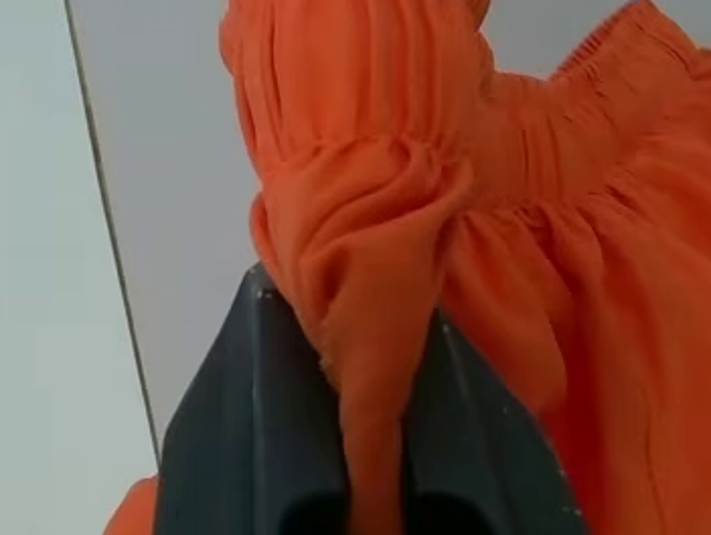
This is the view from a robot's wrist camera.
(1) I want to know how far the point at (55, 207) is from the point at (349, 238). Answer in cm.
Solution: About 32.1 centimeters
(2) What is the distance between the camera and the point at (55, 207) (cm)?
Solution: About 35.7 centimeters
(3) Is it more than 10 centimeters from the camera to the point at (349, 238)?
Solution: Nope
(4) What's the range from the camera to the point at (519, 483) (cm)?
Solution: About 6.6 centimeters
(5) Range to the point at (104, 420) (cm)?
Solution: About 32.4 centimeters
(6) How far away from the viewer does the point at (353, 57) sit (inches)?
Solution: About 3.0 inches
